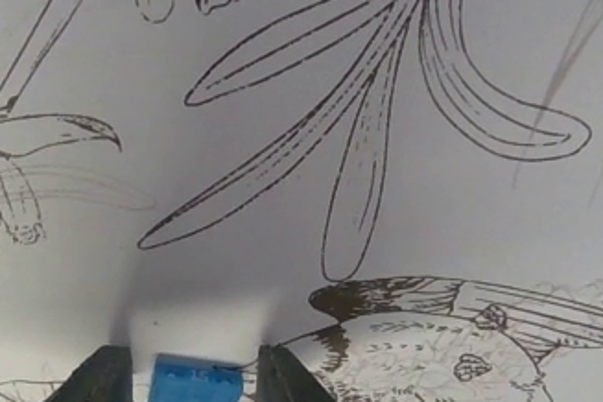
Q: Distance from the end of the fingers to the blue fuse, please.
A: about 0.009 m
